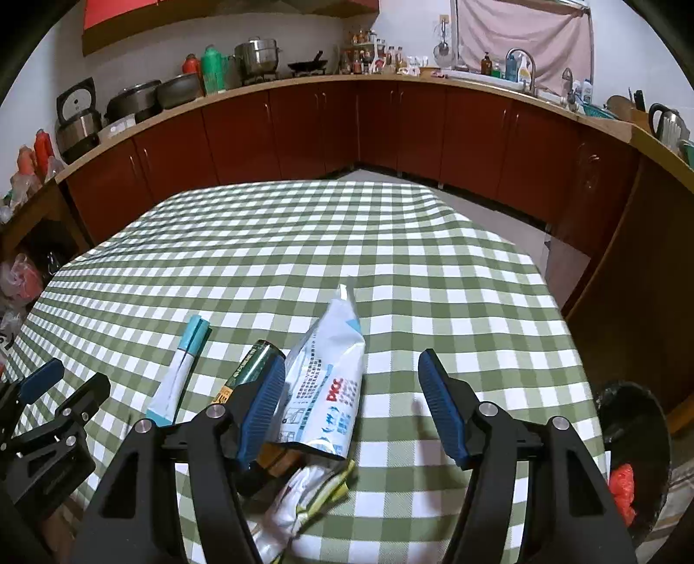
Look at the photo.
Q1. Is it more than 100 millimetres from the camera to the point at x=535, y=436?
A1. No

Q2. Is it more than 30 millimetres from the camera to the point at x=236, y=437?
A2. Yes

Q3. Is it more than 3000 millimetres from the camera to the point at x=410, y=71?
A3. No

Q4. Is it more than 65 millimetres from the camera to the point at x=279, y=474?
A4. Yes

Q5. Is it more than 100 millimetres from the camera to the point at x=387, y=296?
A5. Yes

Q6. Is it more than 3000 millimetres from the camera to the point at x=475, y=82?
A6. No

